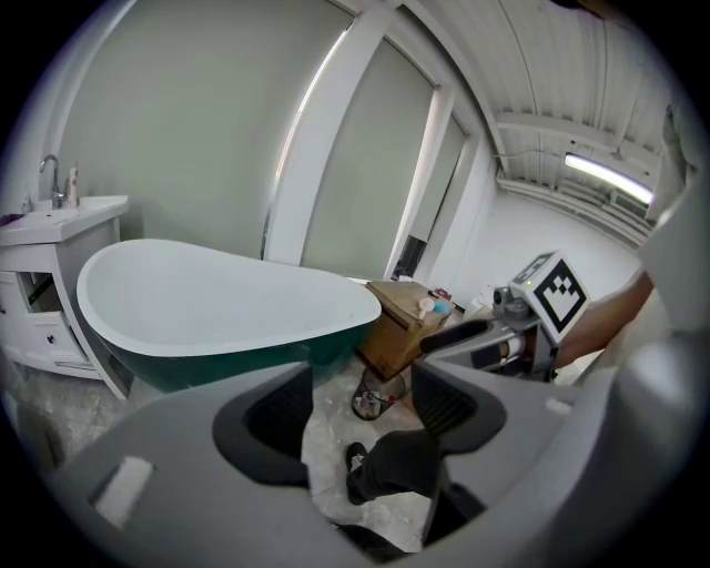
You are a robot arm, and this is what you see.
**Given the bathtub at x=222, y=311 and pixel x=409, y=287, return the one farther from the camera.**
pixel x=409, y=287

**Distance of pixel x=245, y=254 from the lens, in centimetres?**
93.5

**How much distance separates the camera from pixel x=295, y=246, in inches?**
38.3

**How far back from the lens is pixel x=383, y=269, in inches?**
64.2

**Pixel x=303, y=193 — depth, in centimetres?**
85.6

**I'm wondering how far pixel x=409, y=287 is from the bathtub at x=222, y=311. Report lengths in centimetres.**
128.1

